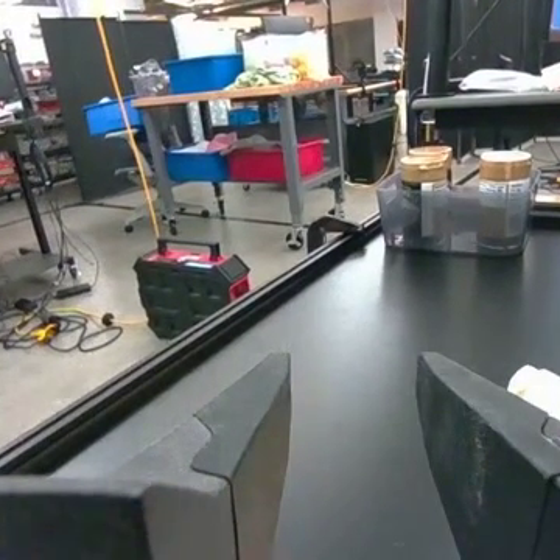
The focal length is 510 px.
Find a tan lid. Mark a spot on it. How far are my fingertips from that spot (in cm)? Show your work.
Where the fingertips would meet: at (356, 372), depth: about 11.0 cm
Tan lid: at (507, 164), depth: about 58.0 cm
Forward = object depth - fingertip depth = 58.0 - 11.0 = 47.0 cm
Right of the fingertips: about 21.9 cm
Down from the fingertips: about -15.8 cm
Distance = sqrt(forward^2 + right^2 + down^2) = sqrt(47.0^2 + 21.9^2 + (-15.8)^2) = 54.2 cm
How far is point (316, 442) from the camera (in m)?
0.35
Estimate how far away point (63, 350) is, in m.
2.33
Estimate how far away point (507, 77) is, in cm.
111.5
